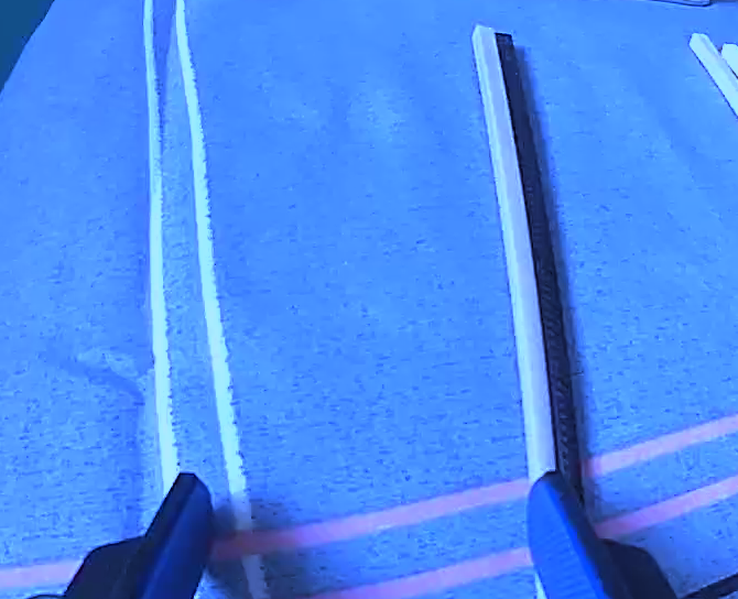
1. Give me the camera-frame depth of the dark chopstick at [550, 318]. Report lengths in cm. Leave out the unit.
16.2
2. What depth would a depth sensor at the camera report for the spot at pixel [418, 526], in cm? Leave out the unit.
13.0
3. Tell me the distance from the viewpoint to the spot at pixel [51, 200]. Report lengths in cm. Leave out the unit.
18.2
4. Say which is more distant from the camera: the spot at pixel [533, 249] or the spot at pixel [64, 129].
spot at pixel [64, 129]
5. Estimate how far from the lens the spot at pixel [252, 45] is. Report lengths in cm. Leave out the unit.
23.0
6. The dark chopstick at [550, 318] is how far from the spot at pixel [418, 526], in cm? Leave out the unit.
6.2
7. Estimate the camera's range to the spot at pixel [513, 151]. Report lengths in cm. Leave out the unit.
19.6
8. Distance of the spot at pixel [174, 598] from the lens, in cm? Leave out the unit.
9.1
